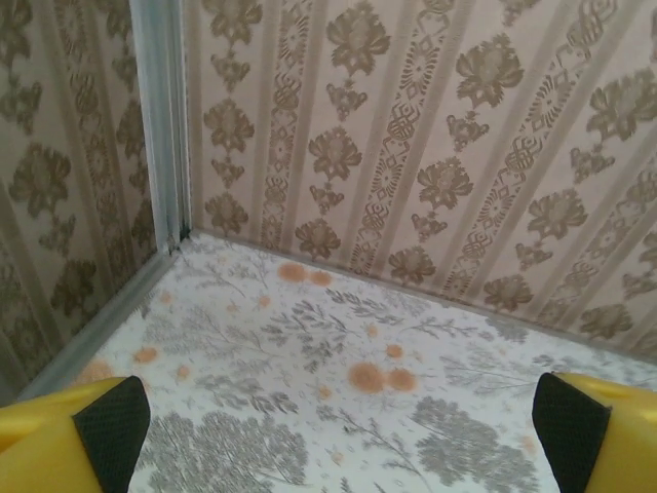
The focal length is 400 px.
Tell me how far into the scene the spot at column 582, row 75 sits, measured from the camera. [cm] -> Roughly 39.7cm.
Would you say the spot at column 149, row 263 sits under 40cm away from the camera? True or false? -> False.
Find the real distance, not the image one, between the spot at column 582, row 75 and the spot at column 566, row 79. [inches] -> Roughly 0.6in.
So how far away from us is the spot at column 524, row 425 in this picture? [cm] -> Roughly 43.1cm.
